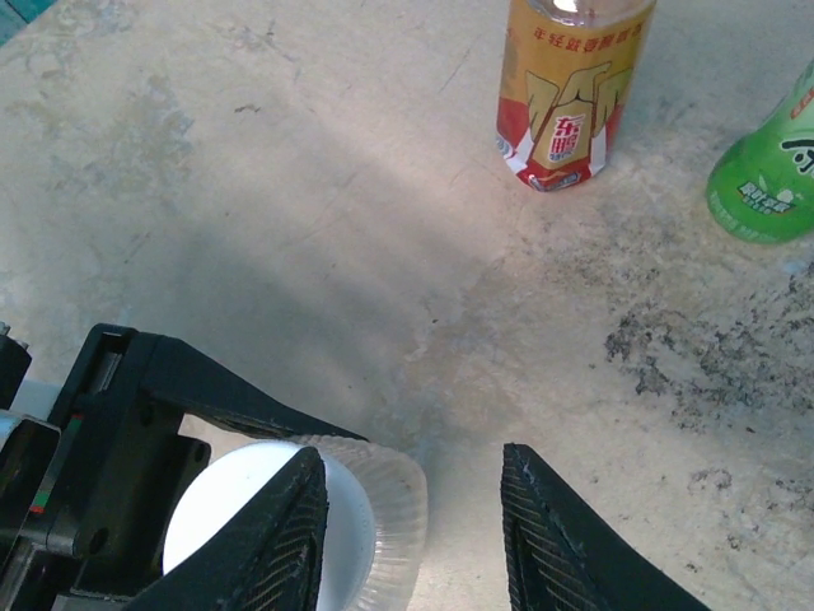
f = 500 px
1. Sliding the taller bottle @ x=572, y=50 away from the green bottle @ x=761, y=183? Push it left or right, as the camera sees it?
left
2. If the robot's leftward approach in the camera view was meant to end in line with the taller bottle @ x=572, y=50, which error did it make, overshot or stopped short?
overshot
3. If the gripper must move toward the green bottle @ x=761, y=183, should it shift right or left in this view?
right
